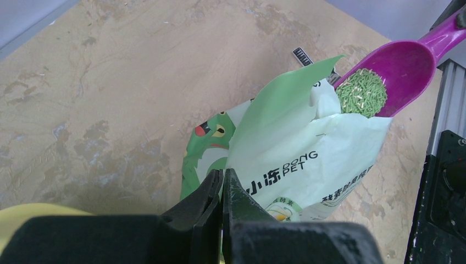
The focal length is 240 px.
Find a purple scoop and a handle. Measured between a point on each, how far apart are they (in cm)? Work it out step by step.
Purple scoop: at (403, 61), depth: about 21.7 cm
Handle: at (445, 36), depth: about 20.1 cm
Difference in the image plane: about 3.0 cm
Depth difference = 21.7 - 20.1 = 1.6 cm
Distance = sqrt(difference in the image plane^2 + depth difference^2) = sqrt(3.0^2 + 1.6^2) = 3.4 cm
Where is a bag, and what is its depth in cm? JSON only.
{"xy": [300, 148], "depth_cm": 17.8}
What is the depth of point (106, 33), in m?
0.406
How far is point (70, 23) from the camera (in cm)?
39.9
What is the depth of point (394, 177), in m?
0.424
